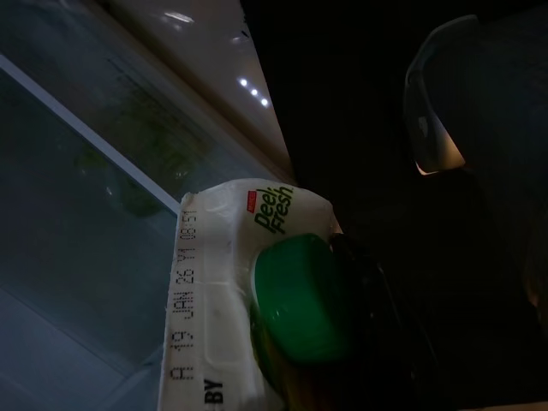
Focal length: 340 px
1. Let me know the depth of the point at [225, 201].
90 mm.
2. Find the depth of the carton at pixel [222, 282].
76 mm.
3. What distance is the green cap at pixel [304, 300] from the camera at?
68 mm.
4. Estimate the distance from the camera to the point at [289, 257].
75 mm.
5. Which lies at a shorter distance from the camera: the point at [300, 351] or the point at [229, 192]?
The point at [300, 351].
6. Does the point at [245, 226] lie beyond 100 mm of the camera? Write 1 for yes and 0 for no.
0
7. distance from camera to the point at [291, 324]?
68 mm.
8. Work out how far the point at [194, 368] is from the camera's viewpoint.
65 mm.
